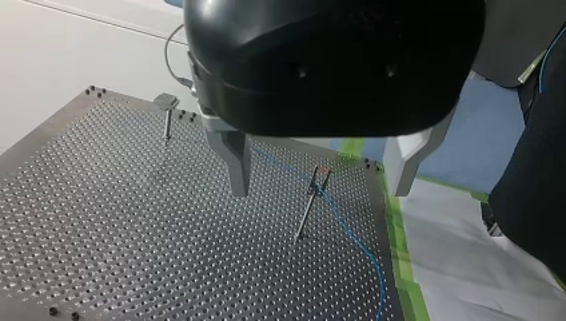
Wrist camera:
Prompt: distance camera the plate located at (100, 221)
Answer in cm. Write numbers in words.
Response: Seventy-one centimetres.

Prompt: depth from camera for the spot at pixel (333, 157)
Answer in cm. Write numbers in words.
Response: One hundred twelve centimetres.

Prompt: What distance separates the clip located at (315, 187) from the camera? Answer in cm. Write numbers in words.
Response: Seventy-five centimetres.

Prompt: Could you estimate how far the spot at pixel (511, 30) is from the camera? Answer in cm. Write numbers in words.
Response: One hundred forty centimetres.

Prompt: Measure the straight-line distance from the plate located at (100, 221) to the small holder located at (168, 109). Answer in cm. Write numbers in words.
Response: Thirty centimetres.

Prompt: Of the small holder located at (168, 109) and the spot at pixel (168, 16), which one is farther from the camera?
Response: The spot at pixel (168, 16).

